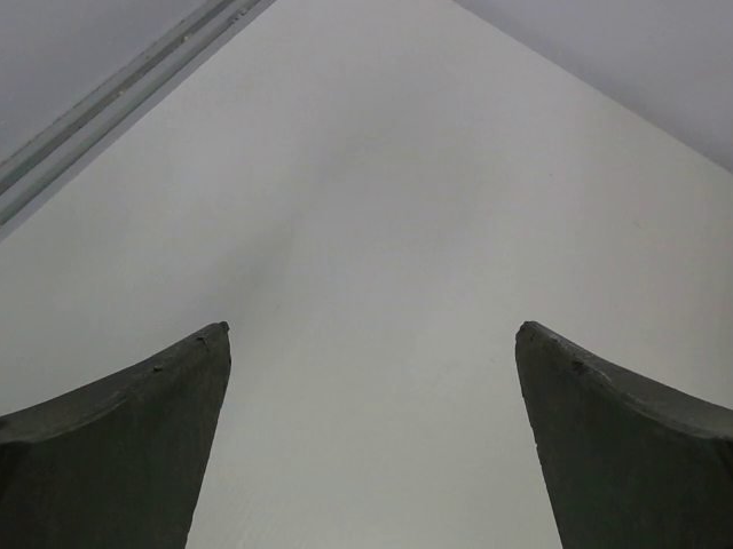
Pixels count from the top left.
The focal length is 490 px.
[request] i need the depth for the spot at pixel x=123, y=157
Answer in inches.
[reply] 15.1 inches
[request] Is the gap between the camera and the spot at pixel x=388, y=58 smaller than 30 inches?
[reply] yep
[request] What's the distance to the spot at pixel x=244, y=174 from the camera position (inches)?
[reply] 16.0 inches
